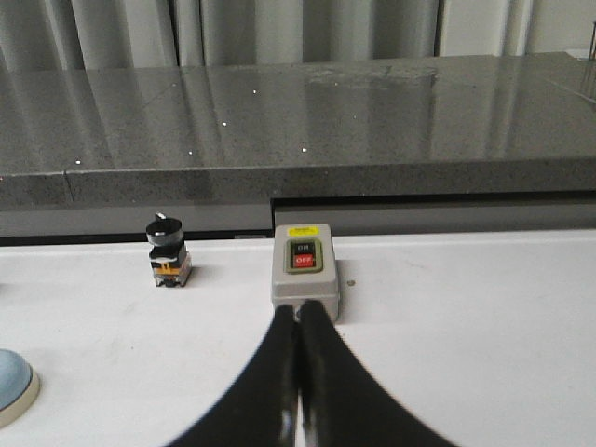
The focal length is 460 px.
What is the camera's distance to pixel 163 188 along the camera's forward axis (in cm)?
51.2

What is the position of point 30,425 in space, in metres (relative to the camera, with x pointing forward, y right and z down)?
(0.334, -0.192, 0.154)

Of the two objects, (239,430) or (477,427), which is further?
(477,427)

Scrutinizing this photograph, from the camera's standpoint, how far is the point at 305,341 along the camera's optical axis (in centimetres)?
9.1

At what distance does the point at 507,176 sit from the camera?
19.38 inches

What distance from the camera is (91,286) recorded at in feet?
1.575

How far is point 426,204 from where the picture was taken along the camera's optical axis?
1.731ft

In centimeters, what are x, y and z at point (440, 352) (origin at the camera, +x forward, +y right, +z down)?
(37.8, 11.9, 11.4)

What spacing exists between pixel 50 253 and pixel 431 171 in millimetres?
444

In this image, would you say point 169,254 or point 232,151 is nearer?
point 169,254

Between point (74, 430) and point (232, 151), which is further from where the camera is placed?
point (232, 151)

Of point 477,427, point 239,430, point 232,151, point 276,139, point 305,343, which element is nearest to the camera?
point 239,430

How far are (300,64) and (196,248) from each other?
0.639 metres

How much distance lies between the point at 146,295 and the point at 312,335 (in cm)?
40.3

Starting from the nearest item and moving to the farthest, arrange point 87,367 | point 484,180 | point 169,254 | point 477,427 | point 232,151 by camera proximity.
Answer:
point 477,427, point 87,367, point 169,254, point 484,180, point 232,151

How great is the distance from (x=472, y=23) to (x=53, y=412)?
41.23 inches

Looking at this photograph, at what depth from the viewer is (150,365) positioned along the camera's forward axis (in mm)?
380

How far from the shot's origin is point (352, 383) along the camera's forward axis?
7.7cm

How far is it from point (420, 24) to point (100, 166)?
0.811 metres

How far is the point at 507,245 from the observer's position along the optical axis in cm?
51.4

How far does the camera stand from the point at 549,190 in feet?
1.638

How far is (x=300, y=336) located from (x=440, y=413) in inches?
11.03

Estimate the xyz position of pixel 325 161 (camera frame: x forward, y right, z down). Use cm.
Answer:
(50.6, 3.4, -5.6)
